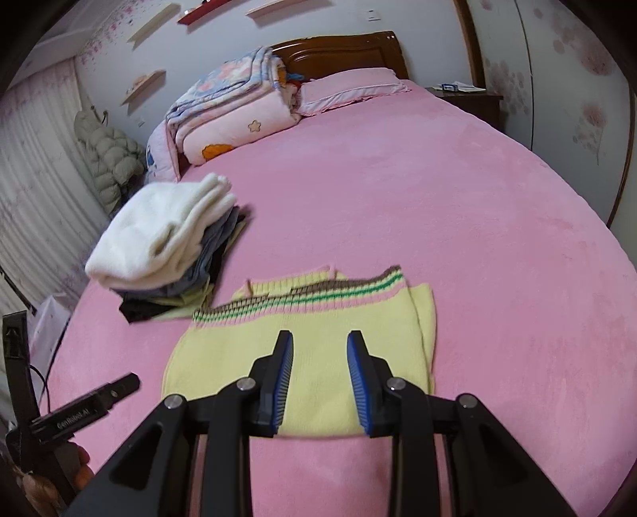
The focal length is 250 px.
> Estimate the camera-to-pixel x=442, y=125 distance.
0.585 m
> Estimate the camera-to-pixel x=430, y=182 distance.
0.404 m
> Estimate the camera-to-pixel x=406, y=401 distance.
0.070 m
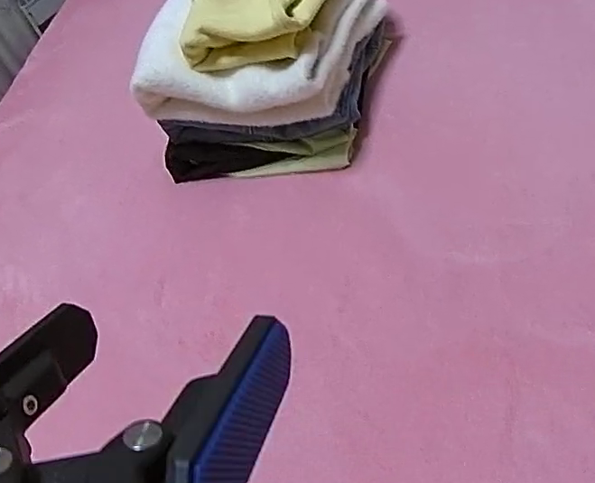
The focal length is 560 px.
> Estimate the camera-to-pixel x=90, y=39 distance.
1.143 m
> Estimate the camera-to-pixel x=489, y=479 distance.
0.395 m
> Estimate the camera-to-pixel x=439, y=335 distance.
0.484 m
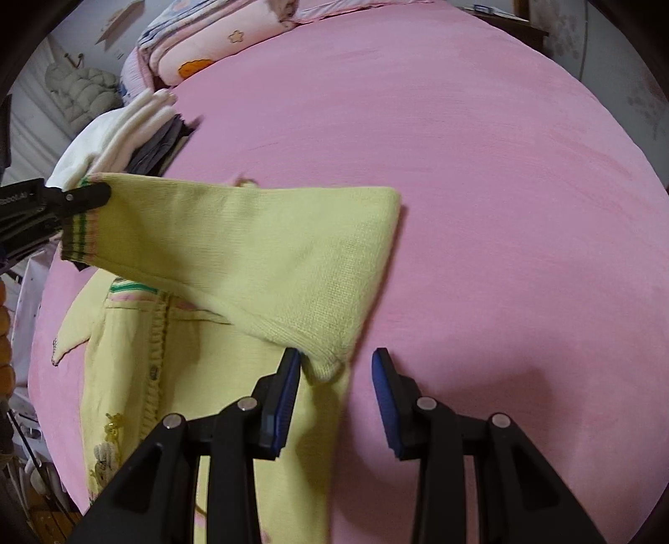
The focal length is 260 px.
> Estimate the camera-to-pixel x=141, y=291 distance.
0.204 m
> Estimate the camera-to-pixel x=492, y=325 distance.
0.118 m
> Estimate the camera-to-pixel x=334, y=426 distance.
0.119 m
